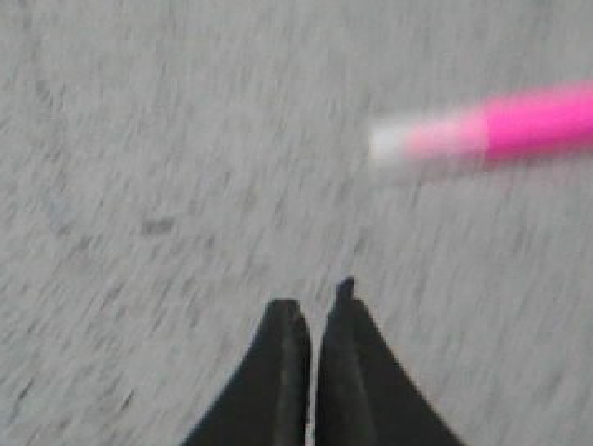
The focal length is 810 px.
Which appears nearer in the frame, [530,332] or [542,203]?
[530,332]

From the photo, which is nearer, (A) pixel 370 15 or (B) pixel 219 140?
(B) pixel 219 140

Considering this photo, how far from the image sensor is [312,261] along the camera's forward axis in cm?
21.7

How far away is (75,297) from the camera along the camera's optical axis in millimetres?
217

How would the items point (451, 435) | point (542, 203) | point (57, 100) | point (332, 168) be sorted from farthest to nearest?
point (57, 100) > point (332, 168) > point (542, 203) > point (451, 435)

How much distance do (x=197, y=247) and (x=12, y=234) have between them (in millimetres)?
57

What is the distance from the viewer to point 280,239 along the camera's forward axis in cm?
22.6

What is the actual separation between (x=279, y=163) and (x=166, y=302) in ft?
0.21

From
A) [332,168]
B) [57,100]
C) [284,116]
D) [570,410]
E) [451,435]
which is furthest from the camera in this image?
[57,100]

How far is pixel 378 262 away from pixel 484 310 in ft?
0.10

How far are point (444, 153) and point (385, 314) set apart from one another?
0.07 metres

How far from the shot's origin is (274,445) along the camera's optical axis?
80mm

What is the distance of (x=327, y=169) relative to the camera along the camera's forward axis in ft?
0.81

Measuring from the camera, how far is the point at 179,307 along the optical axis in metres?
0.21

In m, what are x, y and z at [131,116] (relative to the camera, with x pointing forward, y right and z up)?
(0.288, -0.058, 0.038)

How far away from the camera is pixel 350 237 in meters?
0.22

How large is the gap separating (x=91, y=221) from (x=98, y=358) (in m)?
0.06

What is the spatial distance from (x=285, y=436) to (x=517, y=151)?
0.587 feet

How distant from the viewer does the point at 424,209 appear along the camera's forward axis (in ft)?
0.75

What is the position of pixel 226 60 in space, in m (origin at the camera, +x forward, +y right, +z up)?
(0.316, -0.028, 0.063)

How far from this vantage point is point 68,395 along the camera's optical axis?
192 millimetres

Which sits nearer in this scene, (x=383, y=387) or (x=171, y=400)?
(x=383, y=387)

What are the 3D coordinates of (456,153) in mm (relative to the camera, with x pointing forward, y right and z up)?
(246, 49, 21)
